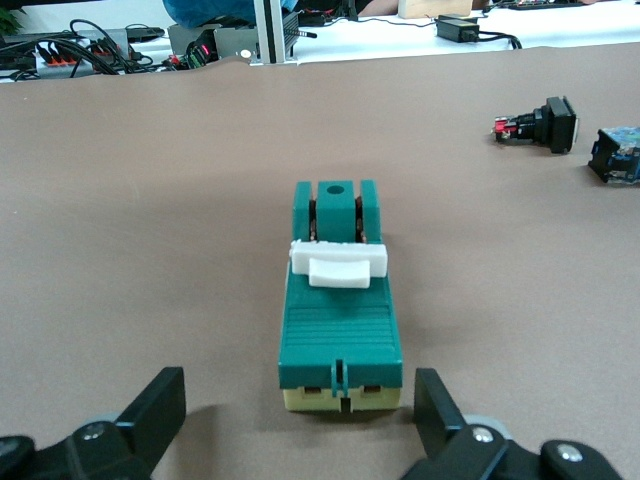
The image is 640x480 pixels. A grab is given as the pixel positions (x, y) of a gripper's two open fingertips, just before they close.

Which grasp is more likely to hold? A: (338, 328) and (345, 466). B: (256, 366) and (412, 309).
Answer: B

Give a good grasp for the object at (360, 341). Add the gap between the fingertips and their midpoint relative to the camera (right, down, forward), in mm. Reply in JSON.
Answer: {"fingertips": [[261, 340], [420, 336]], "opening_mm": 65, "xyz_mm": [7, 38, 159]}

